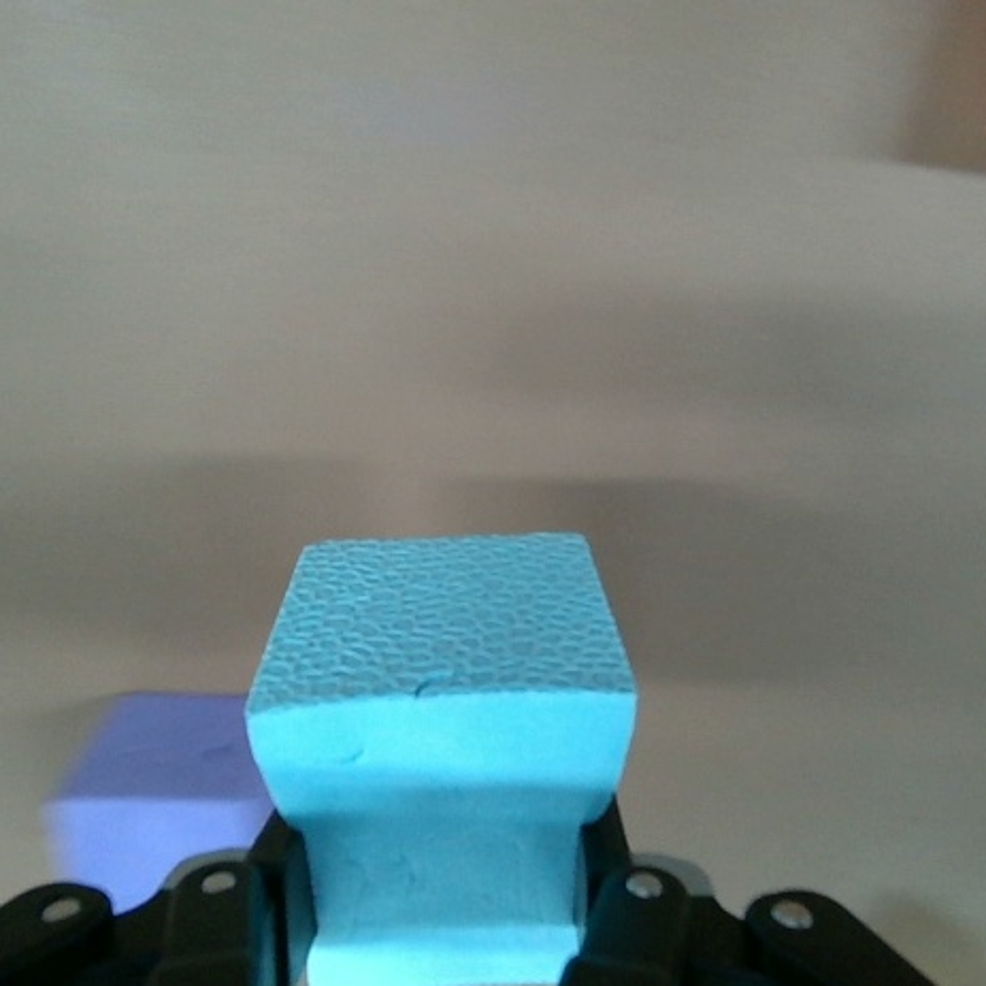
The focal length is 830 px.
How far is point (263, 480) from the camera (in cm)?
28.0
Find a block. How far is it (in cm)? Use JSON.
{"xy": [444, 701], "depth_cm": 12.2}
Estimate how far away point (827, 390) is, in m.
0.273
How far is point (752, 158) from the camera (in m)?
0.246
